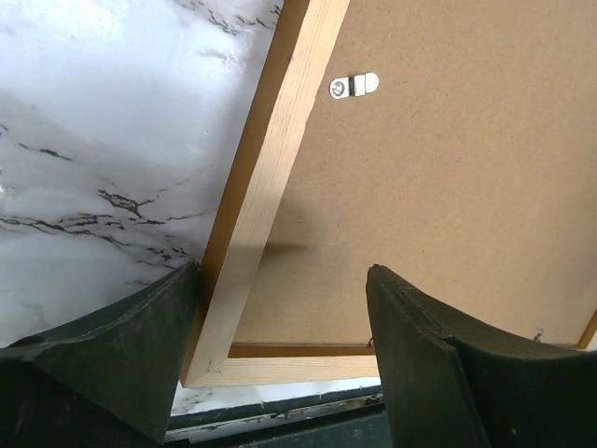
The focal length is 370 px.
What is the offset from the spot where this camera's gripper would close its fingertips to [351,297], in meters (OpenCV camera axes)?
(0.033, 0.018, 0.047)

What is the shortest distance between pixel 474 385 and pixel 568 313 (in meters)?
0.377

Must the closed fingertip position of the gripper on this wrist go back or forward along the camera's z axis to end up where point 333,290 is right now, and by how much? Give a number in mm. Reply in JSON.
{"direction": "forward", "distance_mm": 39}

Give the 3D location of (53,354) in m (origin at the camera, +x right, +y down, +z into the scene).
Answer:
(-0.041, 0.021, 0.060)

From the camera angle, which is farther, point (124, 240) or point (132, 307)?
point (124, 240)

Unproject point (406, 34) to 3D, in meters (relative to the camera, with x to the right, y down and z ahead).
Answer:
(0.045, -0.083, 0.155)

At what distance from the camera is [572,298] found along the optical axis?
0.343 m

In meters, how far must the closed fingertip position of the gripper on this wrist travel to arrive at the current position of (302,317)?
0.045

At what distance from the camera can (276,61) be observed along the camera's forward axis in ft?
0.426

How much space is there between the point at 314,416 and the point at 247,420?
0.051 meters

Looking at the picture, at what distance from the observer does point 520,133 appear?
0.708 feet

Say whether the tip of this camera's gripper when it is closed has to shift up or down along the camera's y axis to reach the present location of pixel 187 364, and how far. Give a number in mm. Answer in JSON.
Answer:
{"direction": "down", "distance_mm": 37}

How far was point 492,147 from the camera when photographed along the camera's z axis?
208 millimetres

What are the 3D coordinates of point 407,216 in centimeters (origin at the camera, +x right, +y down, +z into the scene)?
(5.7, -0.7, 19.5)

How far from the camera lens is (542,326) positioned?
0.332m

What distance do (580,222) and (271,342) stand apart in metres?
0.275

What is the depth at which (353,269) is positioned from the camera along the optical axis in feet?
0.622

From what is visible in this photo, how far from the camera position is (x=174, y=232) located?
144mm

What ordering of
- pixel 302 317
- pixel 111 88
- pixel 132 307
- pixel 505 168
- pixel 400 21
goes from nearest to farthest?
pixel 132 307 → pixel 111 88 → pixel 400 21 → pixel 302 317 → pixel 505 168

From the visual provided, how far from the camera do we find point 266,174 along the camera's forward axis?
0.133 meters

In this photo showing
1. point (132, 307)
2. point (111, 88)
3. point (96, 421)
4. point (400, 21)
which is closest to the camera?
point (96, 421)

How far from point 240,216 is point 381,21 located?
98 mm

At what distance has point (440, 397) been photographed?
75mm

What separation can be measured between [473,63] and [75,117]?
0.176 metres

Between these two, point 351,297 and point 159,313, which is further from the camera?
point 351,297

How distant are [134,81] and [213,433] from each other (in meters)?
0.178

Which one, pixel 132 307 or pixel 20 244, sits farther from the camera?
pixel 20 244
